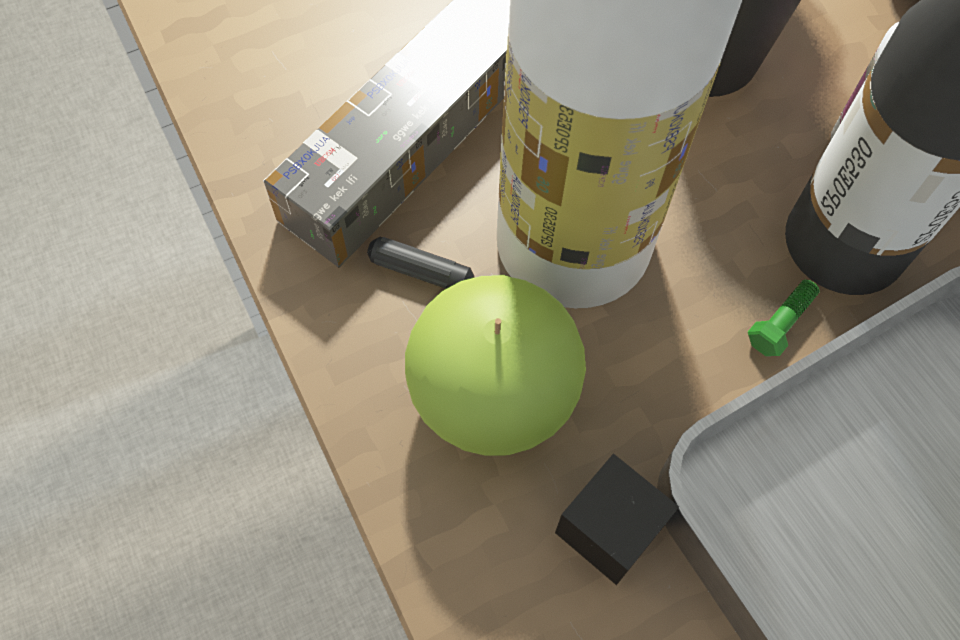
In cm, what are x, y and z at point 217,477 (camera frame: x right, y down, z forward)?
(-36.3, 21.8, 140.2)

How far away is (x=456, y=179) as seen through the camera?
1.659 ft

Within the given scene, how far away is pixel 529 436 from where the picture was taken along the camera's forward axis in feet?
1.328

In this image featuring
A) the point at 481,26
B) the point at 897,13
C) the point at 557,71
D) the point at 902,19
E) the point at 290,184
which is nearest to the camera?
the point at 557,71

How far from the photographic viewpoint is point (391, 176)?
0.469 metres

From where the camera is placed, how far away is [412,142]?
469 millimetres

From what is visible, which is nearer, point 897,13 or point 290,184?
point 290,184

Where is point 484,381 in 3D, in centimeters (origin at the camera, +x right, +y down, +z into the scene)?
(0.2, 2.4, 39.1)

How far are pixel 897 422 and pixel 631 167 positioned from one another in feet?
0.609

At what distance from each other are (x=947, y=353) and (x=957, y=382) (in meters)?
0.014

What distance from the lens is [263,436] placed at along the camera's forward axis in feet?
4.682

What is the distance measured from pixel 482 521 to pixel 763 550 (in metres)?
0.119

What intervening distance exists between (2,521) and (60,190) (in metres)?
0.523

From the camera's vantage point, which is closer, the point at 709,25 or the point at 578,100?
the point at 709,25

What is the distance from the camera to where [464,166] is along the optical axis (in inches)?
20.03

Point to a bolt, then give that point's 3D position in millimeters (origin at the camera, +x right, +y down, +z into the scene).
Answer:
(782, 321), at (138, 1, 462)

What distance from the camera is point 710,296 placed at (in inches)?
18.92

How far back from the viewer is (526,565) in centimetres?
42.7
